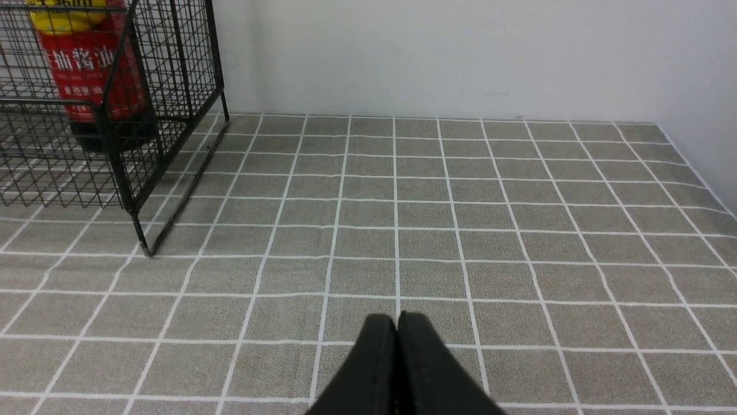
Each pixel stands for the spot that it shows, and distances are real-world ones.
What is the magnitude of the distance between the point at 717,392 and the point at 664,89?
393mm

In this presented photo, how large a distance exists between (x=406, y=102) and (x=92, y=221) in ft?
1.120

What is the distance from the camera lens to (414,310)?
1.148 feet

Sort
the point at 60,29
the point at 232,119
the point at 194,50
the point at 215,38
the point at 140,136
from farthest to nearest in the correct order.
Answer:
the point at 232,119
the point at 215,38
the point at 194,50
the point at 140,136
the point at 60,29

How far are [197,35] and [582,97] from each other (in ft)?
1.363

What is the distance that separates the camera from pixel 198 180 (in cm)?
47.8

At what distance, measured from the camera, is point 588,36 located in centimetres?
55.2

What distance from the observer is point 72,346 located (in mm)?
317

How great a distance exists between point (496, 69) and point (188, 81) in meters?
0.320

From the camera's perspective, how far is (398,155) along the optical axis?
0.530m

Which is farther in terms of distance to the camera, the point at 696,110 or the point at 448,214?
the point at 696,110

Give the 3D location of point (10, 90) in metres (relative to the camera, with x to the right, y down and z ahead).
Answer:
(-0.397, -0.136, 0.561)

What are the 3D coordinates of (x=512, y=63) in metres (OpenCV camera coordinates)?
(0.144, -0.167, 0.570)

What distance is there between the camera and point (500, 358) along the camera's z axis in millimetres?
319

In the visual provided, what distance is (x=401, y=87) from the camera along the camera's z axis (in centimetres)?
58.6

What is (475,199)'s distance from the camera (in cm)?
46.5

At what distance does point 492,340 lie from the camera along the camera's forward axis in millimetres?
330

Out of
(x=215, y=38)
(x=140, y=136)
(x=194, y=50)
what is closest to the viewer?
(x=140, y=136)

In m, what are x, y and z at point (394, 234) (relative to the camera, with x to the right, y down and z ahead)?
(0.012, 0.014, 0.419)

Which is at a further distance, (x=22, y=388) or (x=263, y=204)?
(x=263, y=204)

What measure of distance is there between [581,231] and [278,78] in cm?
35.5

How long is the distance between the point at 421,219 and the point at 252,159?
0.612ft

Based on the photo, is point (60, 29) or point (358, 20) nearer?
point (60, 29)
